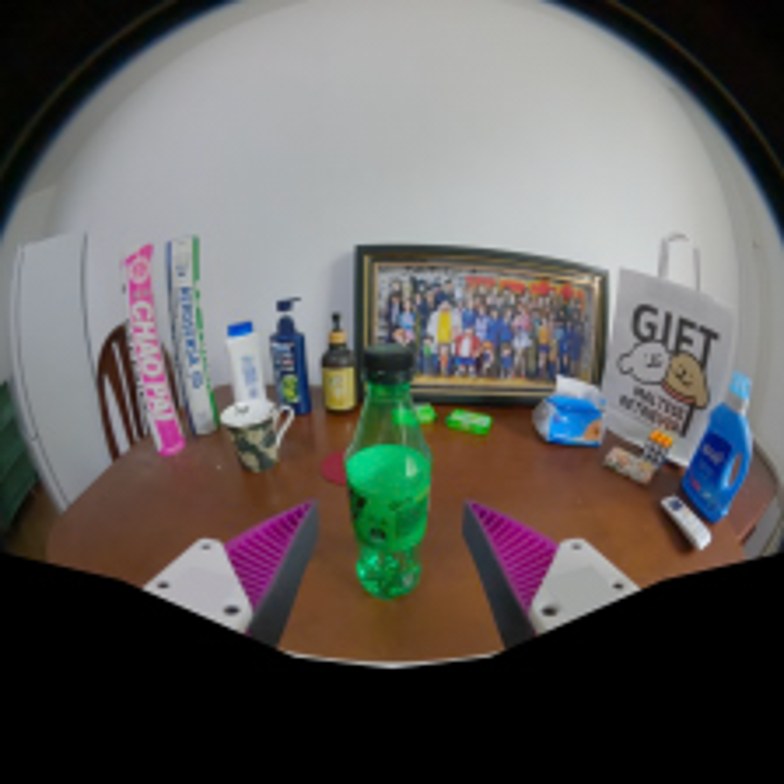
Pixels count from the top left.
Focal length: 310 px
Could you tell me how far apart the pink-striped pack at (166, 407) and the green bottle at (386, 460) really are?
Answer: 0.477 metres.
Check whether the width of the green bottle is under 0.03 metres.
Answer: No.
